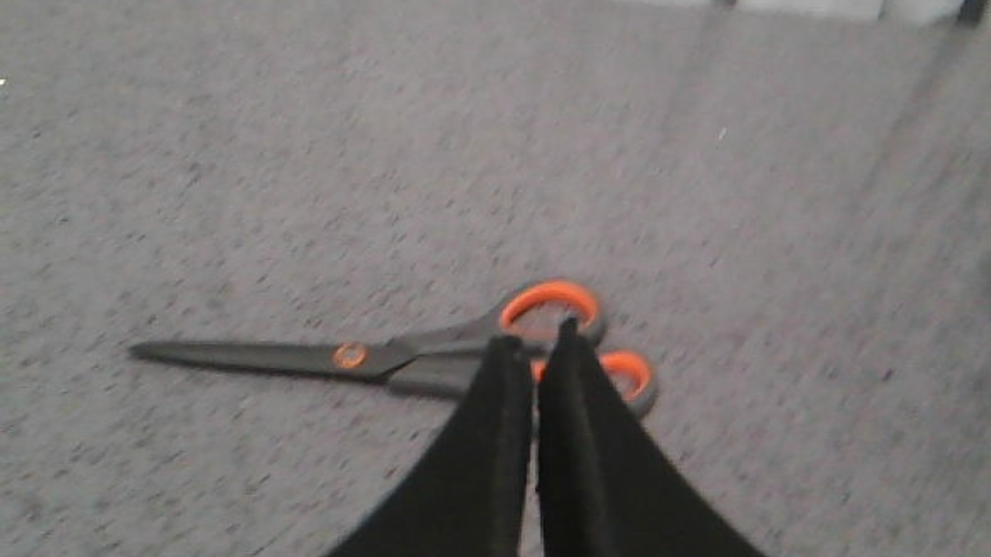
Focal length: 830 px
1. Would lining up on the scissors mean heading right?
No
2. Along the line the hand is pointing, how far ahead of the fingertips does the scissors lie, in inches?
7.0
